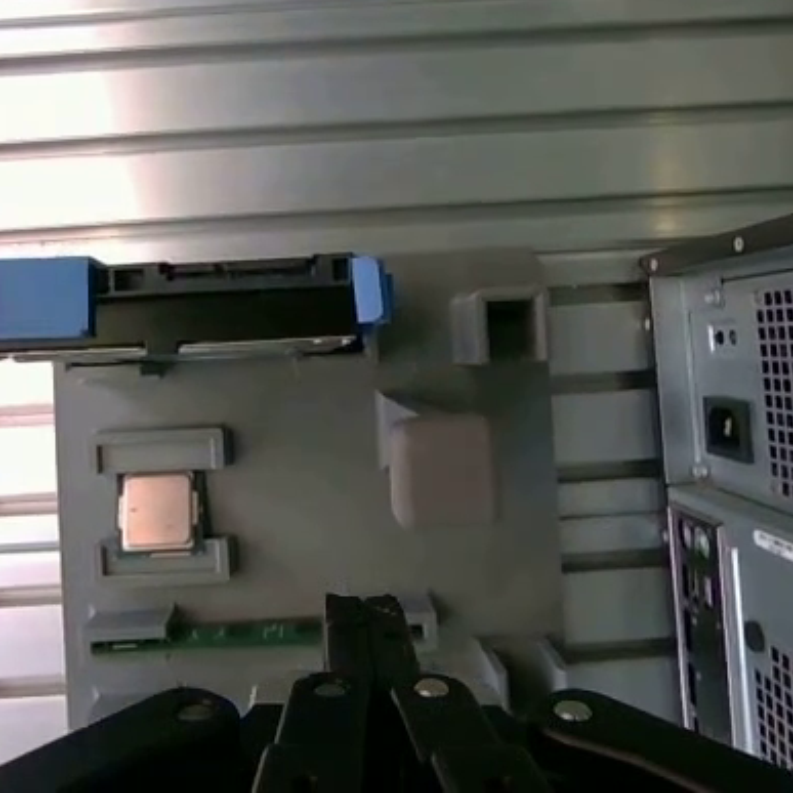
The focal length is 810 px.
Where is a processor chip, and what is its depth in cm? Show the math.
Pixel: (160, 505)
Edges: (119, 513), (195, 513)
Apparent size = 195 - 119 = 76 px
Physical size ≈ 3.2 cm
Depth = focal length × physical size / apparent size = 810 × 3.2 / 76 = 34.1 cm
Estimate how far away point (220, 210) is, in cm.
36.5
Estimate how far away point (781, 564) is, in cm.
26.5
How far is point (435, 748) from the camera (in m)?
0.09
